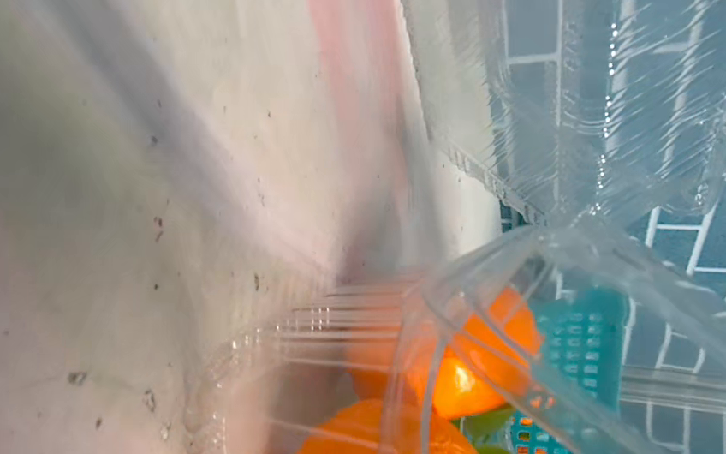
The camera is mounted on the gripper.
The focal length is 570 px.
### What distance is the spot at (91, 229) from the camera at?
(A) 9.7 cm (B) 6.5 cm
(A) 9.7 cm

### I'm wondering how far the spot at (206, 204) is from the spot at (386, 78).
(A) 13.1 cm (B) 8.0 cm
(A) 13.1 cm

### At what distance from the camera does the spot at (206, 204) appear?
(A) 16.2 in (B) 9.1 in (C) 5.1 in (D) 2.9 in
(C) 5.1 in

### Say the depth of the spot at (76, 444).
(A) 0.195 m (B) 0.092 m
(B) 0.092 m

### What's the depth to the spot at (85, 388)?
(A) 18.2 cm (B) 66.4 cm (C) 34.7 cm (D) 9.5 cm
(D) 9.5 cm

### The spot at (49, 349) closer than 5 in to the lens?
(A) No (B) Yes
(B) Yes

